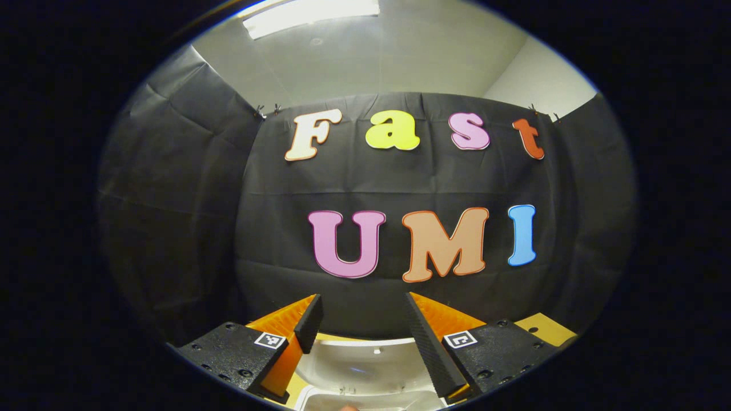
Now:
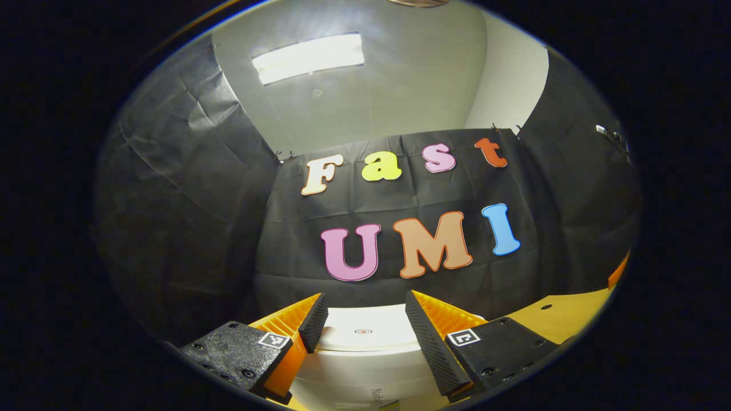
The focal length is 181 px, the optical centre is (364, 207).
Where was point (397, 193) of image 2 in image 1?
[411, 171]
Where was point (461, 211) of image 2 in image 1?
[487, 208]
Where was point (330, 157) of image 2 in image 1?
[325, 112]
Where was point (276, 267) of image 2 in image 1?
[258, 256]
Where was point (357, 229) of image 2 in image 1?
[355, 216]
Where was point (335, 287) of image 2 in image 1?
[326, 283]
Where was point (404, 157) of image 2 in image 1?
[424, 122]
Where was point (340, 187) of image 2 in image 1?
[335, 153]
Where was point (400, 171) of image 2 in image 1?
[417, 140]
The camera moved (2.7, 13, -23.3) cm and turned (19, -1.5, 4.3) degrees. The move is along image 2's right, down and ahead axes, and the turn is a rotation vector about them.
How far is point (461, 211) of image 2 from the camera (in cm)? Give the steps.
In image 1: (487, 208)
Lens distortion: too large to triangulate
Estimated depth ≈ 78.0 cm
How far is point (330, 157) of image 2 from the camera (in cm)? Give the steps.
In image 1: (325, 112)
Lens distortion: too large to triangulate
Estimated depth ≈ 111.8 cm
